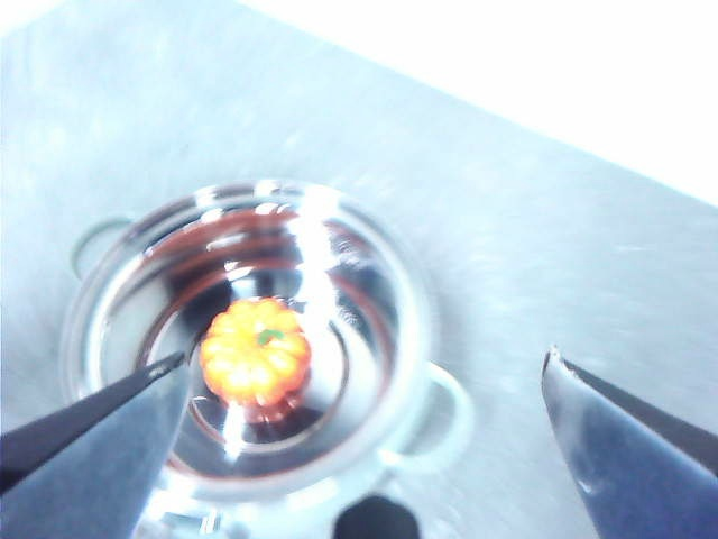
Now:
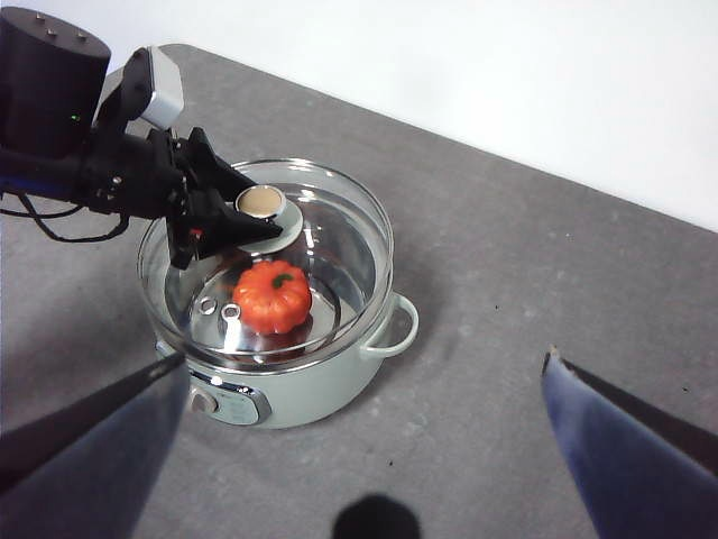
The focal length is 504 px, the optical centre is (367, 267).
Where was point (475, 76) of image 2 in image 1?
[534, 32]
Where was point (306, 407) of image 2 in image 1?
[300, 525]
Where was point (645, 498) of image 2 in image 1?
on the gripper
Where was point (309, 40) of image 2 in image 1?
out of view
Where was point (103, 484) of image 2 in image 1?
on the gripper
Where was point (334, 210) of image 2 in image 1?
[347, 231]
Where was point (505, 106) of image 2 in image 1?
[569, 73]
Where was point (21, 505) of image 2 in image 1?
on the gripper
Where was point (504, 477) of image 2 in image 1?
out of view
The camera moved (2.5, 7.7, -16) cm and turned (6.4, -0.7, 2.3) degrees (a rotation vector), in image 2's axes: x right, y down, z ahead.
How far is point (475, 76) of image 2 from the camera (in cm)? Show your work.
In image 1: (534, 32)
Lens distortion: small
Without the rotation = (534, 32) rotated by (-6.4, 0.7, -2.3) degrees = (525, 90)
Shift in x = 525 - 475 = 50 px
Pixels from centre = 525 - 367 = 158 px
Depth = (focal length * move right - pixels from centre * move ahead) / shift = (504 * 2.5 - 158 * (-16)) / 50 = (1260 - (-2528)) / 50 = 3788 / 50 = 75.8 cm
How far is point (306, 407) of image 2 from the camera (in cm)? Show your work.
In image 1: (300, 525)
Lens distortion: small
Without the rotation = (300, 525) rotated by (-6.4, 0.7, -2.3) degrees = (314, 603)
Shift in y = 603 - 407 = 196 px
Pixels from centre = 603 - 267 = 336 px
Depth = (focal length * move down - pixels from centre * move ahead) / shift = (504 * 7.7 - 336 * (-16)) / 196 = (3880.8 - (-5376)) / 196 = 9256.8 / 196 = 47.2 cm
